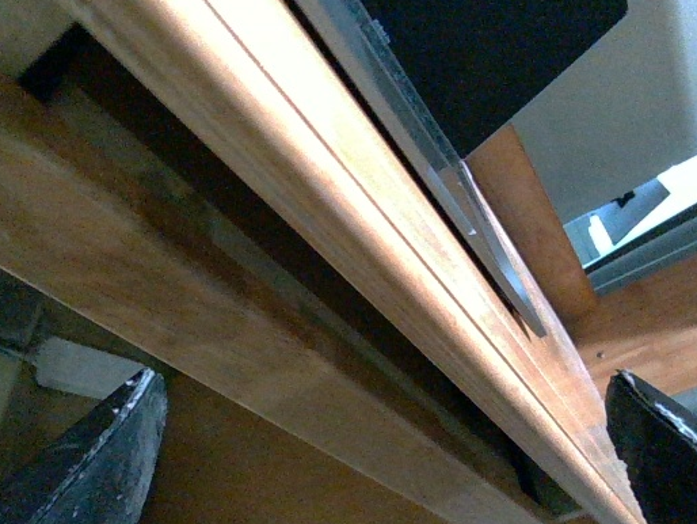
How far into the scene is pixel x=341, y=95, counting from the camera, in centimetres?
19.3 centimetres
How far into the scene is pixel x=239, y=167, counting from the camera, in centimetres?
13.9 centimetres
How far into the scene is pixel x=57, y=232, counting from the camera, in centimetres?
15.4 centimetres
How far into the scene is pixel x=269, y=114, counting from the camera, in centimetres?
13.0 centimetres
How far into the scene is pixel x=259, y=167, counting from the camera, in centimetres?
13.8 centimetres
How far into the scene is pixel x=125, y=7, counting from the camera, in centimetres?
10.9 centimetres
